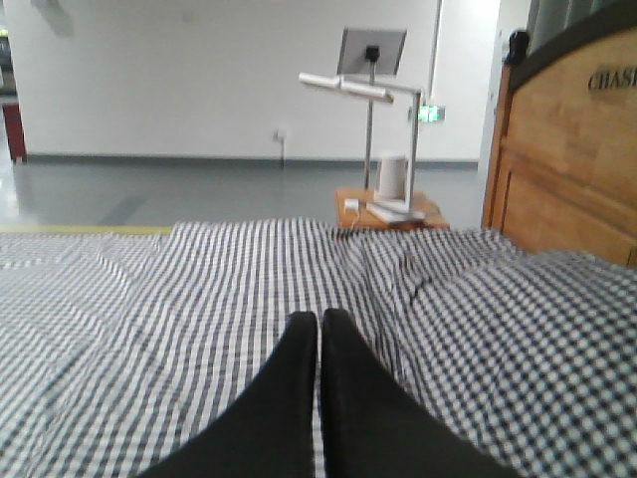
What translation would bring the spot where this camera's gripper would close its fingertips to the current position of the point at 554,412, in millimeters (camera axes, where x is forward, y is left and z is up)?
(541, -308, -222)

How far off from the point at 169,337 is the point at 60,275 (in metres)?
0.57

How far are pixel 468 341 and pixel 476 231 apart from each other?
740mm

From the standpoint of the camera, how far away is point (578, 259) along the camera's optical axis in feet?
3.06

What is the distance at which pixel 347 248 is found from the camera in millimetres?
1364

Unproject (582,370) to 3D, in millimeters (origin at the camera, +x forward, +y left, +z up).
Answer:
(677, -353, -201)

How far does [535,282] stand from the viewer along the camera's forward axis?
0.88 meters

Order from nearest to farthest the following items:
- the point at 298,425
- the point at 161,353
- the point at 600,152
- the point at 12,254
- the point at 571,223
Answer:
the point at 298,425 → the point at 161,353 → the point at 600,152 → the point at 571,223 → the point at 12,254

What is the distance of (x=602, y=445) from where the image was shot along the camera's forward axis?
0.58 m

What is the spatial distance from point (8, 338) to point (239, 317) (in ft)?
1.56

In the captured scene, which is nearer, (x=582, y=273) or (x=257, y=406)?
(x=257, y=406)

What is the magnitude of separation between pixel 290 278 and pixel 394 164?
0.99m

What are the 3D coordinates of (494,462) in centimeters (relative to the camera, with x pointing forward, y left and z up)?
(6.4, -2.2, -3.1)

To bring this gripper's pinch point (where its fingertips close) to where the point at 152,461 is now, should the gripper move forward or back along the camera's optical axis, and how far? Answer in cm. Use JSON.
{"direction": "forward", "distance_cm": 47.9}

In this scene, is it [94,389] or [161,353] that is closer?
[94,389]

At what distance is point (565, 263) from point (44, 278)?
3.925ft

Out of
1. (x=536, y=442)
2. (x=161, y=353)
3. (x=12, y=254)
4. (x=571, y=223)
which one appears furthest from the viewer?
(x=12, y=254)

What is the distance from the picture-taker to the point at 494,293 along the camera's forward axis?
90.7 centimetres

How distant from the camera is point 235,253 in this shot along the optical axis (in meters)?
1.25

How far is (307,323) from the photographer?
4.41 inches

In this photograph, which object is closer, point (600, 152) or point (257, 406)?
point (257, 406)

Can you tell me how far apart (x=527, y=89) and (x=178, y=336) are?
108.3 centimetres

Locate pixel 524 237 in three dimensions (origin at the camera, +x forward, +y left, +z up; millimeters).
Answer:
(1413, -575, -44)

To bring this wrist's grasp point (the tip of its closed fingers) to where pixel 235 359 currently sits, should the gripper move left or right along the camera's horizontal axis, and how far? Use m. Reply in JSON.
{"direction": "left", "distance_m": 0.138}

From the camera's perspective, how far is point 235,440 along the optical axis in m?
0.07

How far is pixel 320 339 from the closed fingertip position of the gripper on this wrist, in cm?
1.5

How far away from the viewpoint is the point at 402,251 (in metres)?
1.36
